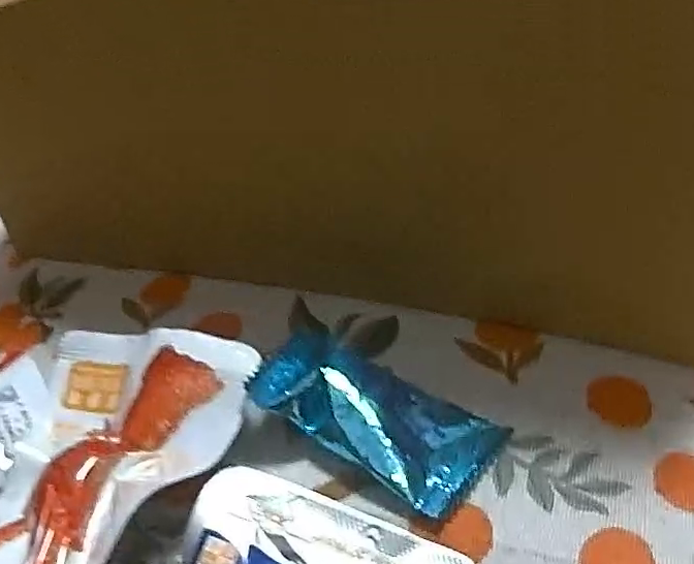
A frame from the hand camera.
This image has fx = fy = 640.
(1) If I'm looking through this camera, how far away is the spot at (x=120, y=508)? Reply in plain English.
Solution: From the viewpoint of this photo, the spot at (x=120, y=508) is 139 millimeters away.
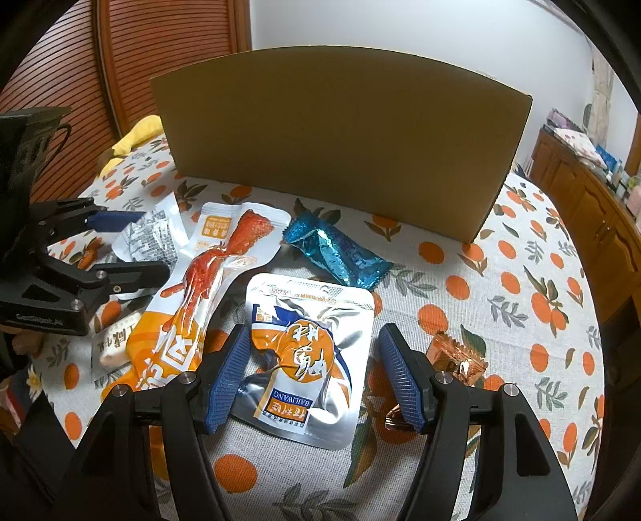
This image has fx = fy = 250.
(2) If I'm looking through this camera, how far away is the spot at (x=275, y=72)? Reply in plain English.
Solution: From the viewpoint of this photo, the spot at (x=275, y=72) is 121 millimeters away.
